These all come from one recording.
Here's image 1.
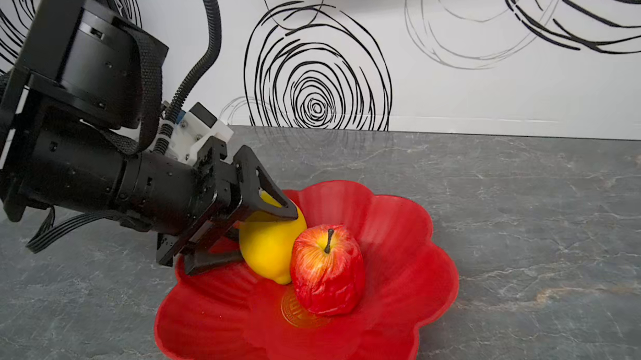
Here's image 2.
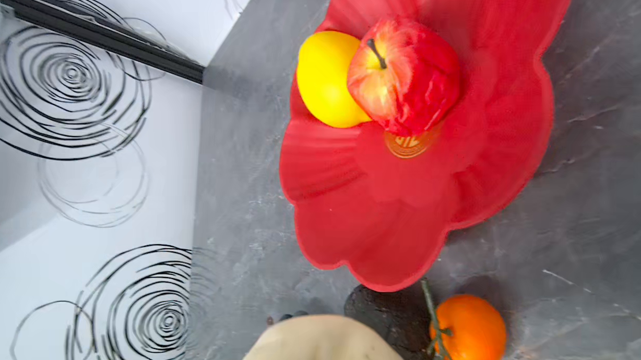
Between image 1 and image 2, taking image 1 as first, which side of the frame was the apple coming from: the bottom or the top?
the bottom

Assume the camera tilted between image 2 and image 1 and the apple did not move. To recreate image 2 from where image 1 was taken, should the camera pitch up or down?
down

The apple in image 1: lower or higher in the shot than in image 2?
lower

